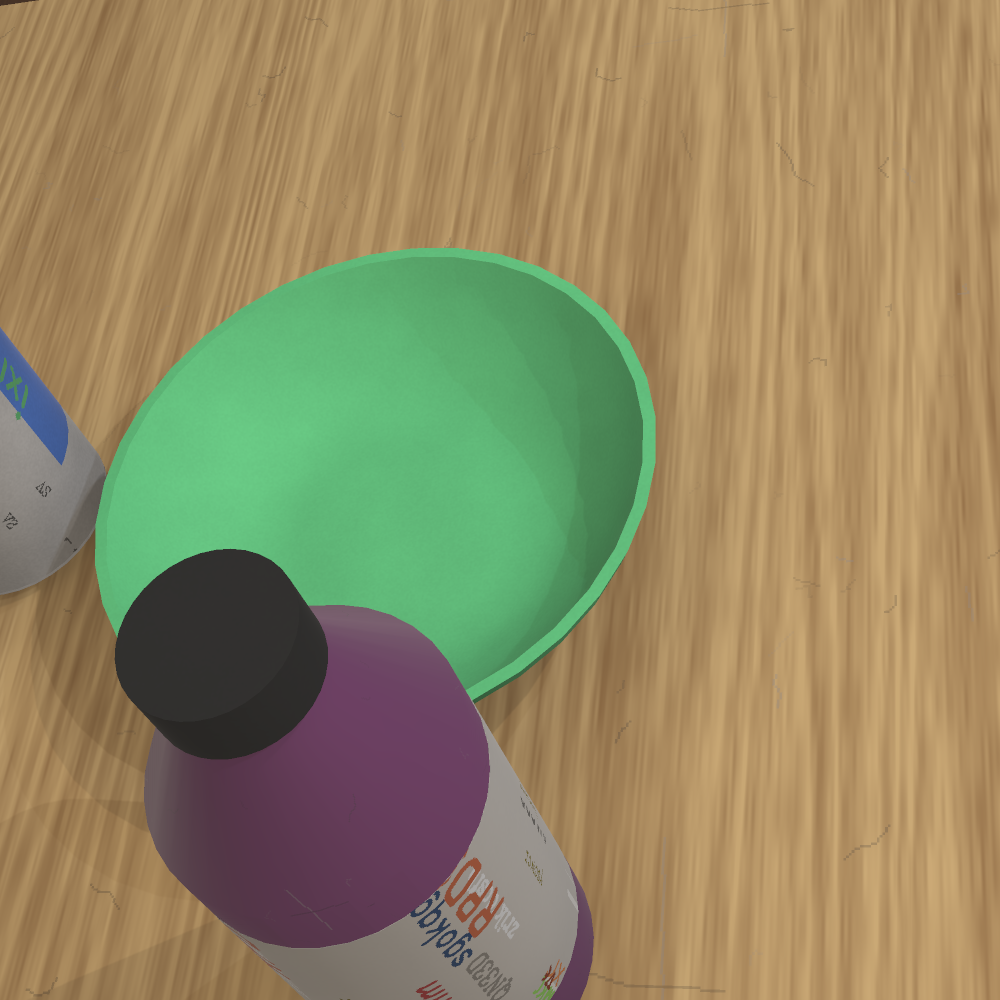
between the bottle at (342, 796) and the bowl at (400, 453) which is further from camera bowl
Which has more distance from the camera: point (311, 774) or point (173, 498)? point (173, 498)
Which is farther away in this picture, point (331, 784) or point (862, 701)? point (862, 701)
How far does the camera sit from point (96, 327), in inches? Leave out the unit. 20
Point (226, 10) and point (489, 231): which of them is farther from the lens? point (226, 10)
